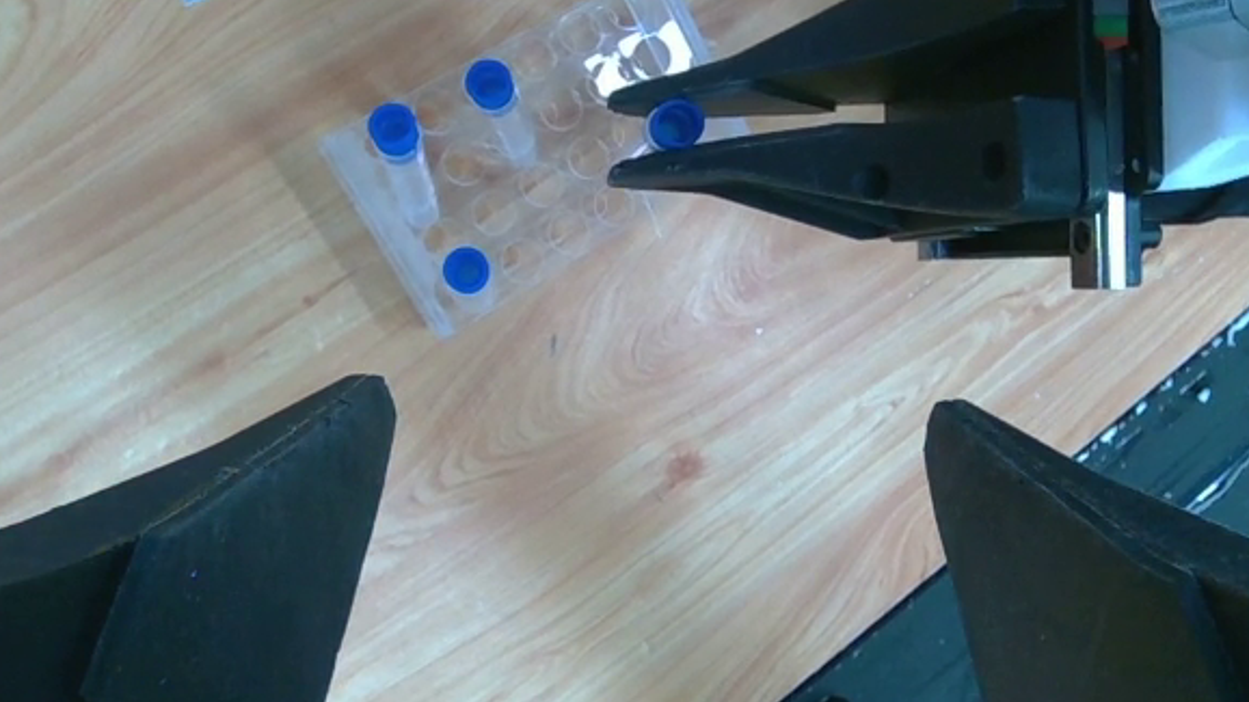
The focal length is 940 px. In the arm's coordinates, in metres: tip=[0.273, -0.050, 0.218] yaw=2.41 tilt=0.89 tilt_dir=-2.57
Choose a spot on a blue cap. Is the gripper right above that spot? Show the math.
Blue cap: at (485, 78)
Spot straight below the gripper: (482, 320)
Gap right in the image ≈ -0.012 m
Gap up in the image ≈ 0.073 m
Image right, in the arm's axes = (cos(yaw), sin(yaw)) = (cos(2.41), sin(2.41)) = (-0.744, 0.668)
Image up, in the arm's axes = (-sin(yaw), cos(yaw)) = (-0.668, -0.744)
Move = gap right × image right + gap up × image up = -0.012 × (-0.744, 0.668) + 0.073 × (-0.668, -0.744) = (-0.040, -0.062) m
New position = tip + move = (0.273, -0.050) + (-0.040, -0.062) = (0.233, -0.112) m
Distance to move = √((-0.040)² + (-0.062)²) = 0.074 m
Lined up (within 0.02 m)? 0.074 ≥ 0.02, so no
